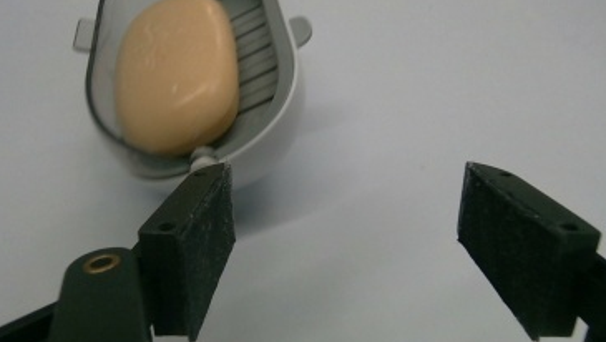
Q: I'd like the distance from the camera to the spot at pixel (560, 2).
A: 32.2 cm
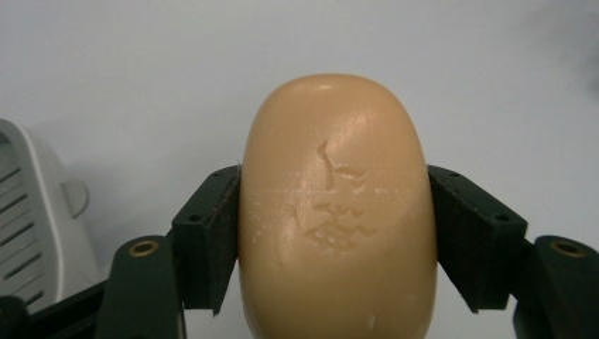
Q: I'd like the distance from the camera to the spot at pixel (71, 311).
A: 6.1 cm
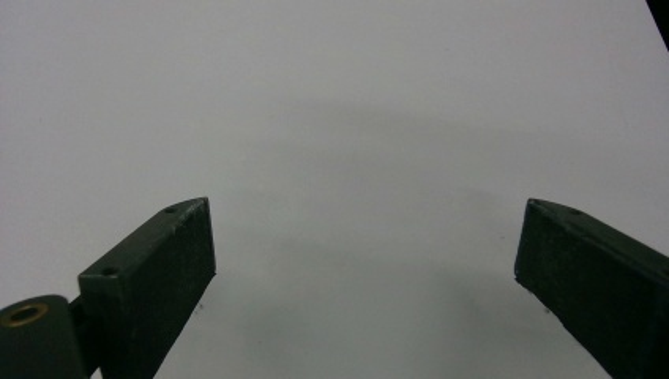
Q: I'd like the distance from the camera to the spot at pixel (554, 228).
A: 7.8 cm
